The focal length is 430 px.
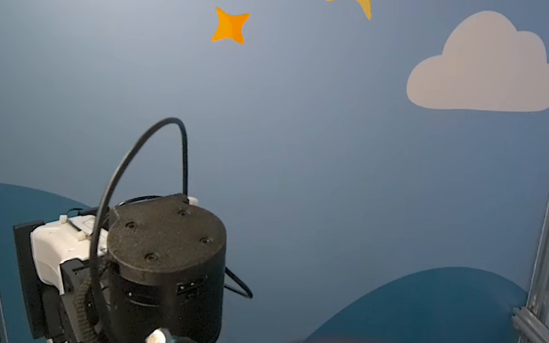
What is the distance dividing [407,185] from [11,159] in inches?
25.05

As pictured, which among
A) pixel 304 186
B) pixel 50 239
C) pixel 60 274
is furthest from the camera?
pixel 304 186

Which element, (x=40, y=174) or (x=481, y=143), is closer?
(x=40, y=174)

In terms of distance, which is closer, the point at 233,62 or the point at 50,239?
the point at 50,239

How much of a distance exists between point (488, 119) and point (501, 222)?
8.22 inches

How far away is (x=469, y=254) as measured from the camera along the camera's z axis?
0.841 m

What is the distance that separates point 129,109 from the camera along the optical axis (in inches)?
26.91

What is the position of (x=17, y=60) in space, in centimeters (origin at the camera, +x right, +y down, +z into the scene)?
(-35.1, -14.6, 64.7)

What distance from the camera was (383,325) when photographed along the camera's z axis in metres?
0.866

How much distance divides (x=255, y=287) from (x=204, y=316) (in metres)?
0.601

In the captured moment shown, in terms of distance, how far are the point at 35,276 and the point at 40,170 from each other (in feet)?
0.808

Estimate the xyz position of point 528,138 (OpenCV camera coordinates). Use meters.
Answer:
(0.490, -0.060, 0.778)

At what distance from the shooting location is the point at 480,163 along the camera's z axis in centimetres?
78.3

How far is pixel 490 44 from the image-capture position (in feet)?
2.342

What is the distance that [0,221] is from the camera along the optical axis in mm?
714

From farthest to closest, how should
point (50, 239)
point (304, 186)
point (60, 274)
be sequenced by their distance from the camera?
1. point (304, 186)
2. point (50, 239)
3. point (60, 274)

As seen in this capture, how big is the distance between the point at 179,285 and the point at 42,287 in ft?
1.154

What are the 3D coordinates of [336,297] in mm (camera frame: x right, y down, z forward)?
(126, 226, 831)

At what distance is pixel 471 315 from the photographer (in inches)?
34.92

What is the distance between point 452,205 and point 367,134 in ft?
0.744

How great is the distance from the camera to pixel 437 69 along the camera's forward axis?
0.718 meters

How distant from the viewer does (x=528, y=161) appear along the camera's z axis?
79.4 cm
